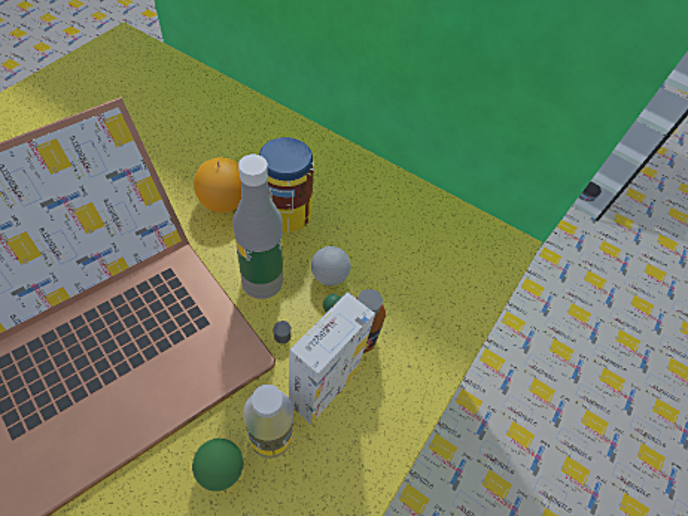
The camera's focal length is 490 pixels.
### Which would the camera see as farther away: the box at (328, 357) or the spot at (179, 300)?
the spot at (179, 300)

### What is the depth value of the spot at (225, 109)?
about 36.0 inches

### camera to the laptop at (52, 306) distance pls
about 24.7 inches

### Can you estimate how far the laptop at (52, 306) is from the box at (328, 357)?
about 16.0 inches

### Camera-to-spot at (253, 422) range?
about 19.1 inches

